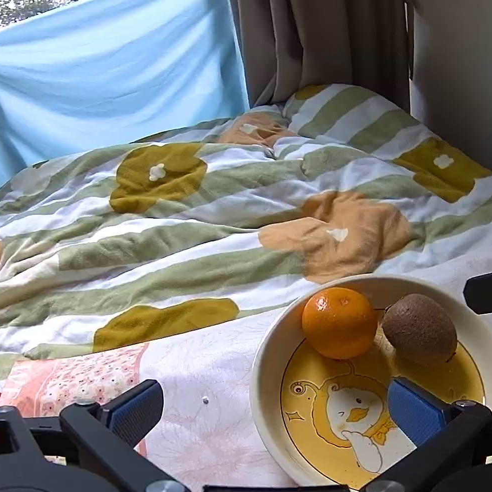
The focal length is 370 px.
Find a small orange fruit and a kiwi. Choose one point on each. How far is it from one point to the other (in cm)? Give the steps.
Small orange fruit: pixel (337, 320), depth ~ 27.2 cm
Kiwi: pixel (415, 325), depth ~ 26.6 cm
Difference across the image ~ 5.9 cm
Depth difference = 27.2 - 26.6 = 0.6 cm
Distance = sqrt(difference across the image**2 + depth difference**2) = sqrt(5.9**2 + 0.6**2) = 5.9 cm
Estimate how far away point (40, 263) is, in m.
0.698
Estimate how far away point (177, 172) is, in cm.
82.8
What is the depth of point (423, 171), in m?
0.821
